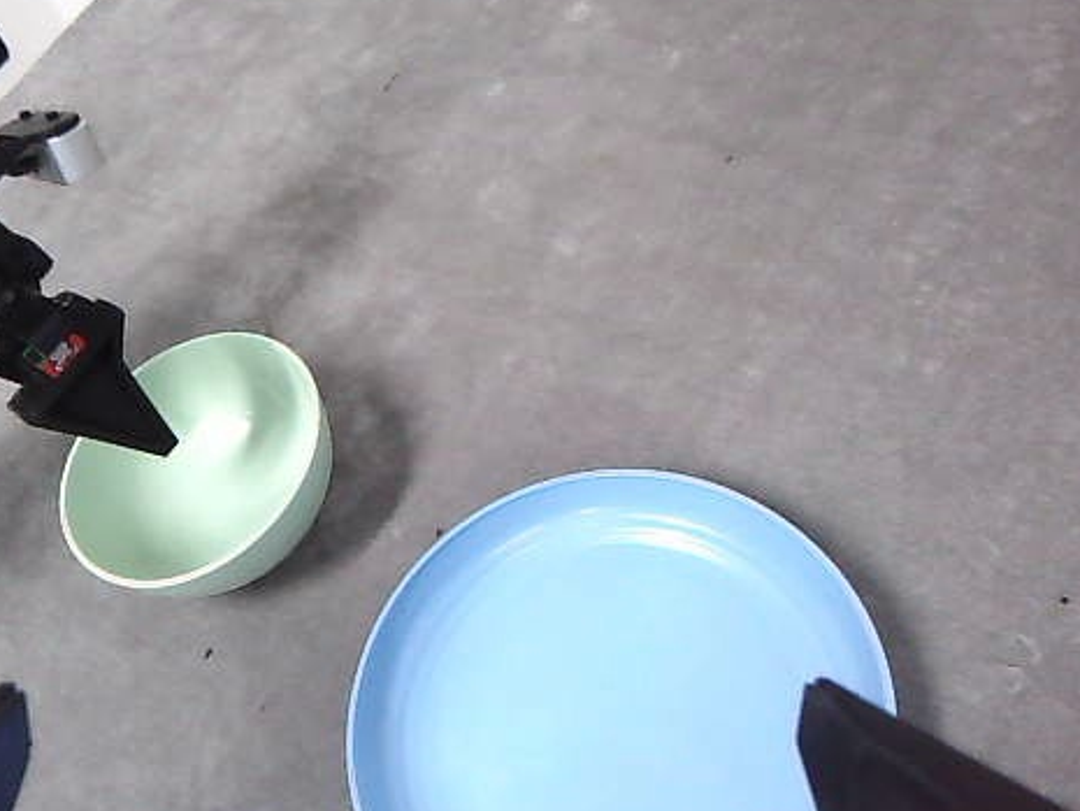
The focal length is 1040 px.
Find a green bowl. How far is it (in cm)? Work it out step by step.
Position in the image: (200, 519)
Edges: (111, 579), (301, 360)
Size in pixels = √((301 - 111)² + (579 - 360)²) = 290 px
Actual size ≈ 13.2 cm
Depth = focal length × actual size / size in pixels = 1040 × 13.2 / 290 = 47.3 cm
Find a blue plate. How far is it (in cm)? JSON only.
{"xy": [584, 805], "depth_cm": 38.6}
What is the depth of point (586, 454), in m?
0.467
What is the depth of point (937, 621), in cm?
38.1
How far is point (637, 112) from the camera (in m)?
0.565
